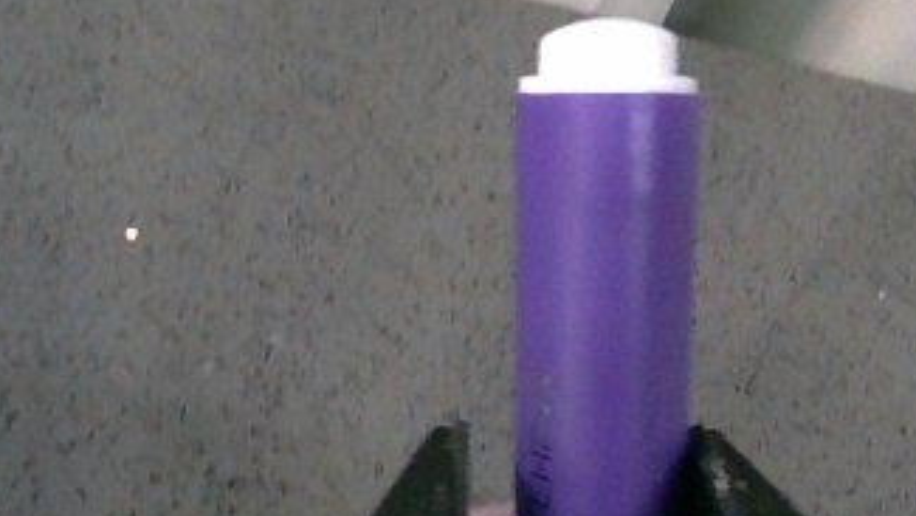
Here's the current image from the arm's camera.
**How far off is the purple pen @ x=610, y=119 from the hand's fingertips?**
3.4cm.

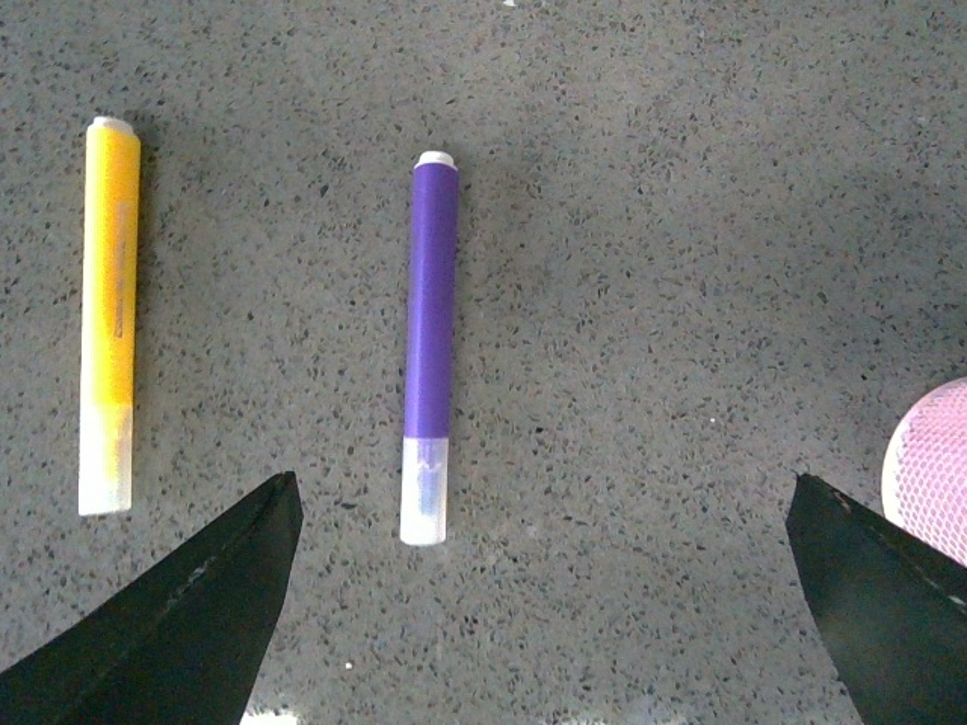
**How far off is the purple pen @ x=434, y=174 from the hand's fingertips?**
13.7cm.

